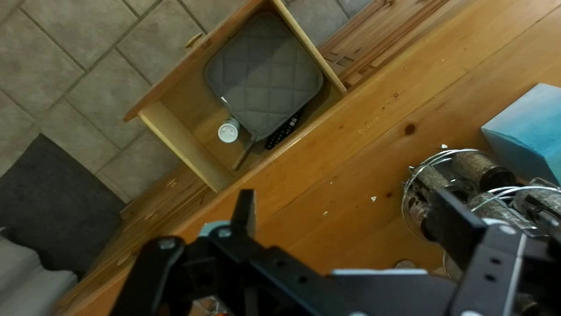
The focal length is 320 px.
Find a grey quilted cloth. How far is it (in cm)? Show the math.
Position in the image: (264, 75)
Edges: (232, 38), (294, 112)
Apparent size = √((294 - 232)² + (112 - 38)²) = 97 px
True size ≈ 20.2 cm
Distance = focal length × true size / apparent size = 320 × 20.2 / 97 = 66.6 cm
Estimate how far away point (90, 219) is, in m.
1.496
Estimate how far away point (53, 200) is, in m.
1.458
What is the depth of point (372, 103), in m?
0.493
